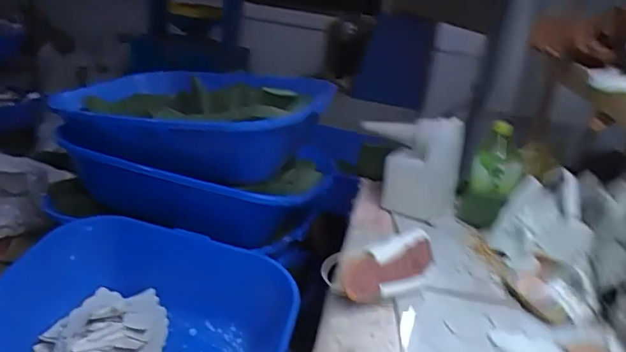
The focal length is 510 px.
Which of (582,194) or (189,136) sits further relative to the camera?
(189,136)

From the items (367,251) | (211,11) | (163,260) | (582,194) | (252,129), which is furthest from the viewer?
(211,11)

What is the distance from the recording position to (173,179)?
1.017 m

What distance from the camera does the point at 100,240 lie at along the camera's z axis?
103.9 centimetres

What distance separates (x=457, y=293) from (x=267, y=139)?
18.38 inches

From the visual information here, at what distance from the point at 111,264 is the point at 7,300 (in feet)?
0.696

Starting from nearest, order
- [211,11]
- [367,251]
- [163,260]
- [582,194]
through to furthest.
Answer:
[367,251]
[582,194]
[163,260]
[211,11]

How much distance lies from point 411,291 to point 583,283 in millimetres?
259

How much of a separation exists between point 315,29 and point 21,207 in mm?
1766

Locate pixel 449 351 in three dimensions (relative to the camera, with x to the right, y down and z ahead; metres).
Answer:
(0.178, 0.228, 0.657)

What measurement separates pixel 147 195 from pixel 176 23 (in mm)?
1885

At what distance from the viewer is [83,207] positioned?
115.9 cm

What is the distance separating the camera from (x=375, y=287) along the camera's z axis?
0.707 metres

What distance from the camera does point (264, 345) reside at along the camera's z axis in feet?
3.307

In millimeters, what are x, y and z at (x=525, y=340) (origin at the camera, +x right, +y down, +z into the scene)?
(277, 214, 658)

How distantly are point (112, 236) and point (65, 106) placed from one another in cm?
29.4

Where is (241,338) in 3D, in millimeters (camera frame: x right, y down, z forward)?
(-145, 327, 1019)

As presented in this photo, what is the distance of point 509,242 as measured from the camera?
87.1 cm

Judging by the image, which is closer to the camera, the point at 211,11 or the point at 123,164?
the point at 123,164

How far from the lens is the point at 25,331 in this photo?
3.285 feet

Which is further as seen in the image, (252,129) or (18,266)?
(18,266)

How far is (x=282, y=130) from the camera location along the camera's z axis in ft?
3.242

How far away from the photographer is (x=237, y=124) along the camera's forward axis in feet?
3.034
